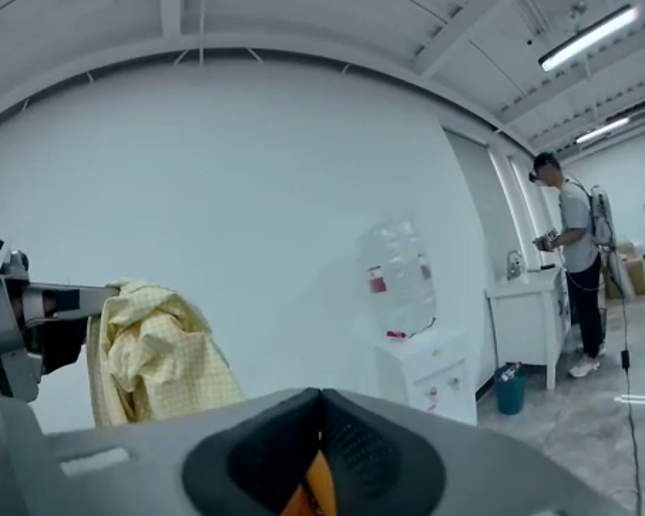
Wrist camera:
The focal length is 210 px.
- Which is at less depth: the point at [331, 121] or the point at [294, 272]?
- the point at [294, 272]
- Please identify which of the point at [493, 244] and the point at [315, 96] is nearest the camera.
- the point at [315, 96]
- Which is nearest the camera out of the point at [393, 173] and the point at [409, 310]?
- the point at [409, 310]
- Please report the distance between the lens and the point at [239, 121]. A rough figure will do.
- around 1.0 metres
